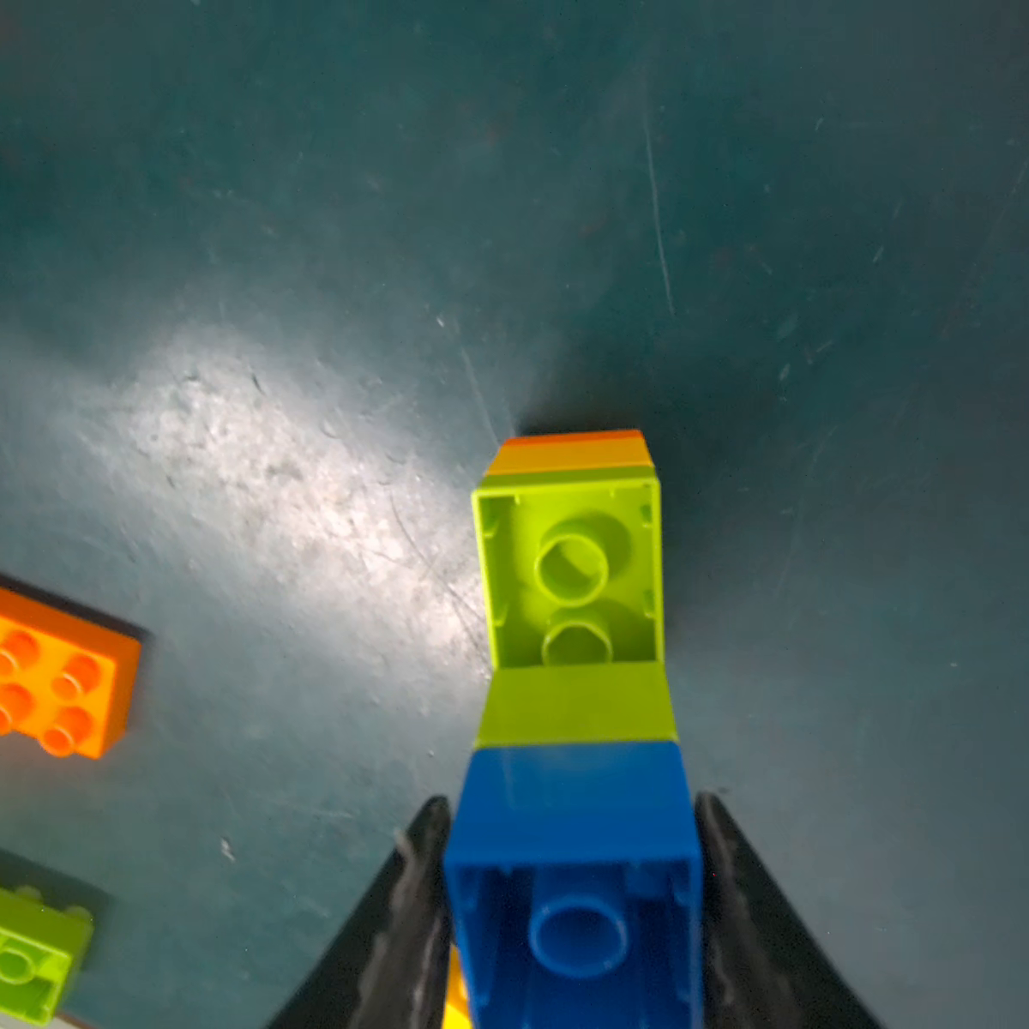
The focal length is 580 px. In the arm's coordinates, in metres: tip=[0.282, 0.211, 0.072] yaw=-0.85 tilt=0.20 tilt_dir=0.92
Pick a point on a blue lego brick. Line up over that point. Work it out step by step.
Blue lego brick: at (574, 859)
Going straight down, the gripper lands at: (563, 831)
Error right in the image ~ 0.002 m
Error up in the image ~ 0.018 m (measured in the arm's xy plane; from this camera angle, the point appears below the landing spot)
Image right, in the arm's axes = (cos(yaw), sin(yaw)) = (cos(-0.85), sin(-0.85)) = (0.660, -0.751)
Image up, in the arm's axes = (-sin(yaw), cos(yaw)) = (0.751, 0.660)
Move = error right * image right + error up * image up = 0.002 * (0.660, -0.751) + 0.018 * (0.751, 0.660) = (0.015, 0.010) m
Goal = tip + move = (0.282, 0.211) + (0.015, 0.010) = (0.297, 0.221) m
Length of the move = sqrt(0.015**2 + 0.010**2) = 0.018 m
Lined up before moving (within 0.02 m)? 0.018 < 0.02, so yes
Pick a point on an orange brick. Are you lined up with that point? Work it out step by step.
Orange brick: at (569, 452)
Going straight down, the gripper lands at: (563, 831)
Error right in the image ~ -0.001 m
Error up in the image ~ 0.052 m
Image right, in the arm's axes = (cos(yaw), sin(yaw)) = (cos(-0.85), sin(-0.85)) = (0.660, -0.751)
Image up, in the arm's axes = (-sin(yaw), cos(yaw)) = (0.751, 0.660)
Move = error right * image right + error up * image up = -0.001 * (0.660, -0.751) + 0.052 * (0.751, 0.660) = (0.038, 0.035) m
Goal = tip + move = (0.282, 0.211) + (0.038, 0.035) = (0.320, 0.246) m
Length of the move = sqrt(0.038**2 + 0.035**2) = 0.052 m
Lined up (within 0.02 m)? 0.052 >= 0.02, so no
